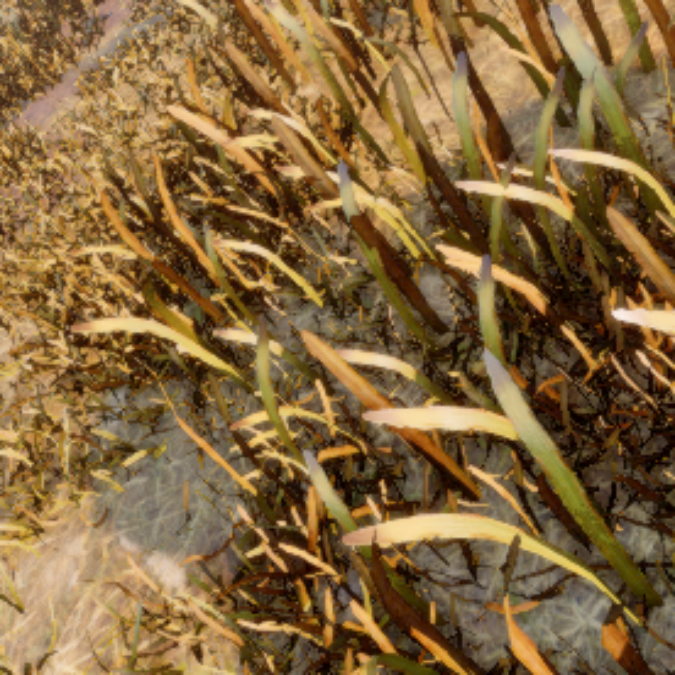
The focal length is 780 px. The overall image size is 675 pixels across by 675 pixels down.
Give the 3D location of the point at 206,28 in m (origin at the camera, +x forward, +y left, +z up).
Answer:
(8.71, 1.55, 3.66)

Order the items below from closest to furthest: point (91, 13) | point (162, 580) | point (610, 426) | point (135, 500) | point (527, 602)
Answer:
point (527, 602)
point (610, 426)
point (162, 580)
point (135, 500)
point (91, 13)

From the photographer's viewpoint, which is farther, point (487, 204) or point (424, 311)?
point (424, 311)

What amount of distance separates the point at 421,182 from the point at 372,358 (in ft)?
5.98

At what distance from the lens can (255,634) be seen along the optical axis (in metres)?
3.42

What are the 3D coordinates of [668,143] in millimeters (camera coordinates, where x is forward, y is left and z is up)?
(3728, -1528, 930)

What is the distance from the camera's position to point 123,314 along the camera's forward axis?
5.21 meters

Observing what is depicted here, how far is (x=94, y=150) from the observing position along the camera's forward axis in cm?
759

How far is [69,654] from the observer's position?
3.96 m

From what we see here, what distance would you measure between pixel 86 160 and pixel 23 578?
4.13 meters

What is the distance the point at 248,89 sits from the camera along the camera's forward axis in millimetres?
5641

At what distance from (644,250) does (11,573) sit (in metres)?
3.92

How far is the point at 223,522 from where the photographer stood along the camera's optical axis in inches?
153

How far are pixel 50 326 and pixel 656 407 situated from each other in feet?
14.2

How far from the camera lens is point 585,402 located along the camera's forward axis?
3.15 m

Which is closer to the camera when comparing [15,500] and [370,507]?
[370,507]

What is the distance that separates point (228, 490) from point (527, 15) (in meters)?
2.96

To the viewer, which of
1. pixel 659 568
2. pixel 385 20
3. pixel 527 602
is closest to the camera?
pixel 659 568

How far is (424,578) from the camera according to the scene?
10.3 ft

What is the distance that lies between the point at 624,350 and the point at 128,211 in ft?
13.1

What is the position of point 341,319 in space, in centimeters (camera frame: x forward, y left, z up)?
(421, 0, 12)

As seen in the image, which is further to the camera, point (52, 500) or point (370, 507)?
point (52, 500)

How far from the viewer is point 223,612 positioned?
350 centimetres
